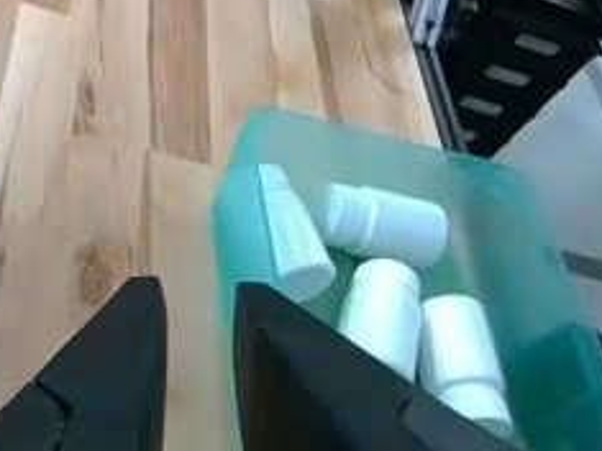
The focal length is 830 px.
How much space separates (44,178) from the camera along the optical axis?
43.6 centimetres

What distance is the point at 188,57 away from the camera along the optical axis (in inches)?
21.93

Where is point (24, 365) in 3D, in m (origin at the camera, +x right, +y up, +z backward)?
(-0.126, -0.064, -0.367)

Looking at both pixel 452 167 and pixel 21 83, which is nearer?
pixel 21 83

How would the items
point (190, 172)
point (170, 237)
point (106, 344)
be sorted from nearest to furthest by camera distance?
point (106, 344) → point (170, 237) → point (190, 172)

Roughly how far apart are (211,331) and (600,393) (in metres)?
0.20

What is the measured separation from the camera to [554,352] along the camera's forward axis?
0.49 meters

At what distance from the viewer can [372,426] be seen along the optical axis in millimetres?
70

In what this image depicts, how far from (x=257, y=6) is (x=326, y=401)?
58.8 centimetres

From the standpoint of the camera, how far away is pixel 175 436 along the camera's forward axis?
38.5 cm

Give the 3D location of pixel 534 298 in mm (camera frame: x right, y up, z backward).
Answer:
(127, -40, -508)

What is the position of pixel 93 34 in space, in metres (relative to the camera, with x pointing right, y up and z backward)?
(-0.136, 0.125, -0.526)

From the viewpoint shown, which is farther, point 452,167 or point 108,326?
point 452,167

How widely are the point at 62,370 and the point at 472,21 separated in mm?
791

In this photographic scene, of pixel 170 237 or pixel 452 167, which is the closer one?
pixel 170 237

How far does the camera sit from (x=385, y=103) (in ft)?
2.07

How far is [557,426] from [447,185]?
14.5 centimetres

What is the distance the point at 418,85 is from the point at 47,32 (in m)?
0.30

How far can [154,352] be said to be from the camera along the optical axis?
0.282ft

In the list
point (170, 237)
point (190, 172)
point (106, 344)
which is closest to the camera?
point (106, 344)

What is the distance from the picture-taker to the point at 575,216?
2.27m

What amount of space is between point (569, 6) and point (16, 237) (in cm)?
61.9

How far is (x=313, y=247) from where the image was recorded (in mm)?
441
